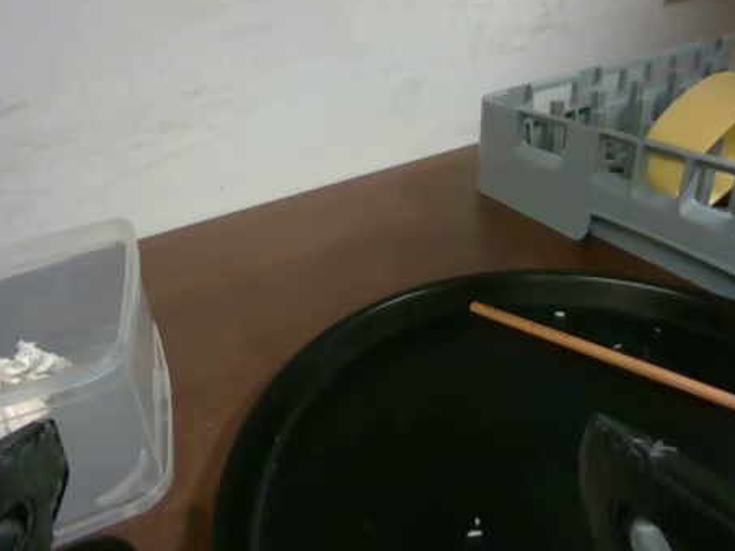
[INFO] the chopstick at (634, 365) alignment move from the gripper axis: 19.3 centimetres to the right, 13.1 centimetres down
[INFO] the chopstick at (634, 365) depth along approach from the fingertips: 19.4 centimetres
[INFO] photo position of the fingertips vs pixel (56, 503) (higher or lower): higher
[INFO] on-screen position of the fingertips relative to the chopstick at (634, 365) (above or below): below
